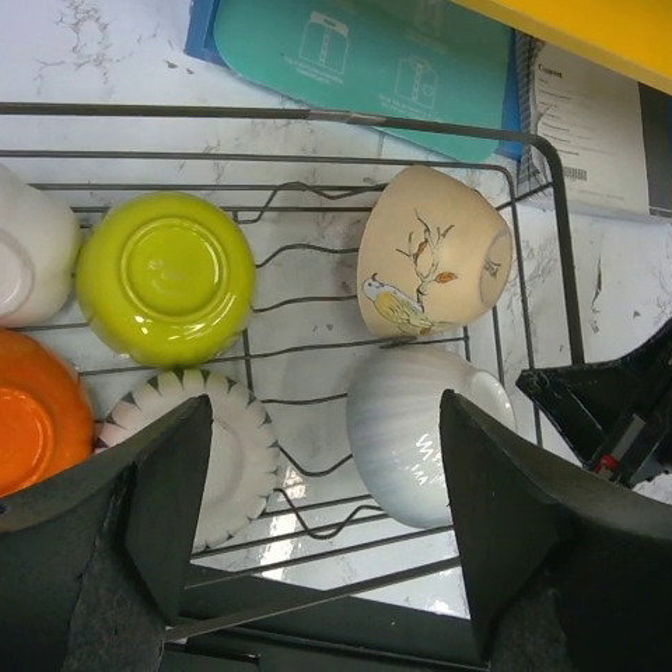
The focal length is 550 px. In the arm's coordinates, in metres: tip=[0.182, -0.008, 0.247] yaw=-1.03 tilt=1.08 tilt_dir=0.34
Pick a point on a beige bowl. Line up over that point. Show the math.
Beige bowl: at (436, 248)
Going straight down, the gripper lands at: (202, 419)
Gap right in the image: about 0.113 m
Gap up in the image: about 0.095 m
Image right, in the arm's axes = (cos(yaw), sin(yaw)) = (cos(-1.03), sin(-1.03)) = (0.515, -0.857)
Image up, in the arm's axes = (-sin(yaw), cos(yaw)) = (0.857, 0.515)
Move = gap right * image right + gap up * image up = 0.113 * (0.515, -0.857) + 0.095 * (0.857, 0.515) = (0.140, -0.048) m
Target = tip + move = (0.182, -0.008) + (0.140, -0.048) = (0.322, -0.056) m
Length of the move = sqrt(0.140^2 + (-0.048)^2) = 0.148 m
Lined up to begin with (within 0.02 m)? 0.148 >= 0.02, so no
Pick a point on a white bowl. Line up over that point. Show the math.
White bowl: at (398, 385)
Going straight down, the gripper lands at: (202, 419)
Gap right in the image: about 0.096 m
Gap up in the image: about 0.018 m
Image right, in the arm's axes = (cos(yaw), sin(yaw)) = (cos(-1.03), sin(-1.03)) = (0.515, -0.857)
Image up, in the arm's axes = (-sin(yaw), cos(yaw)) = (0.857, 0.515)
Move = gap right * image right + gap up * image up = 0.096 * (0.515, -0.857) + 0.018 * (0.857, 0.515) = (0.065, -0.073) m
Target = tip + move = (0.182, -0.008) + (0.065, -0.073) = (0.247, -0.081) m
Length of the move = sqrt(0.065^2 + (-0.073)^2) = 0.098 m
Lined up to begin with (within 0.02 m)? 0.098 >= 0.02, so no
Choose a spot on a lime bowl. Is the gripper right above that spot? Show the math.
Lime bowl: at (164, 269)
Going straight down, the gripper lands at: (202, 419)
Gap right in the image: about -0.034 m
Gap up in the image: about 0.079 m
Image right, in the arm's axes = (cos(yaw), sin(yaw)) = (cos(-1.03), sin(-1.03)) = (0.515, -0.857)
Image up, in the arm's axes = (-sin(yaw), cos(yaw)) = (0.857, 0.515)
Move = gap right * image right + gap up * image up = -0.034 * (0.515, -0.857) + 0.079 * (0.857, 0.515) = (0.050, 0.070) m
Target = tip + move = (0.182, -0.008) + (0.050, 0.070) = (0.232, 0.062) m
Length of the move = sqrt(0.050^2 + 0.070^2) = 0.086 m
Lined up (within 0.02 m)? 0.086 >= 0.02, so no
